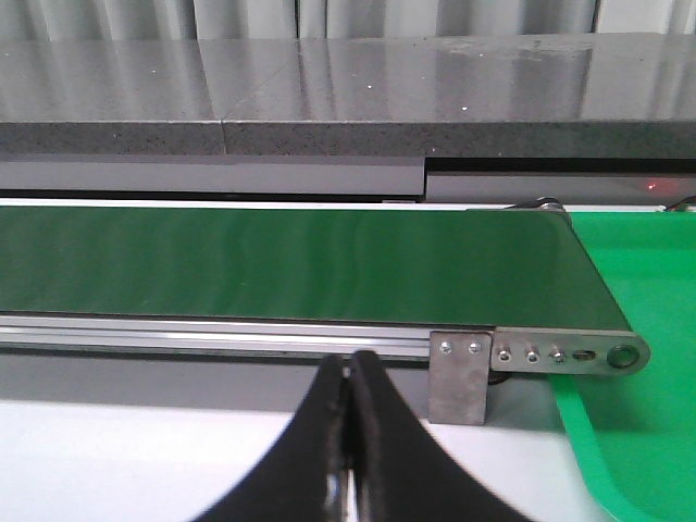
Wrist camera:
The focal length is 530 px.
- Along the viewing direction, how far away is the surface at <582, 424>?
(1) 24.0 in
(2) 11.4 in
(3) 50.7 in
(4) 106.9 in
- 2
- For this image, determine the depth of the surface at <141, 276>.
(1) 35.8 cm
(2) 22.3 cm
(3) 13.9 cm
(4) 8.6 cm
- 1
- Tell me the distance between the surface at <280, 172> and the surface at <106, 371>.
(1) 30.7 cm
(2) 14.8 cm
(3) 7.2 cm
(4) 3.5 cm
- 1
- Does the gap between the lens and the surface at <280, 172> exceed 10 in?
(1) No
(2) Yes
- 2
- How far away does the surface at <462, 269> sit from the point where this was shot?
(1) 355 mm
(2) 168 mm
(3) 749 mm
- 1
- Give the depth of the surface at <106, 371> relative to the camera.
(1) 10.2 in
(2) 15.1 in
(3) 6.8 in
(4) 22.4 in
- 2
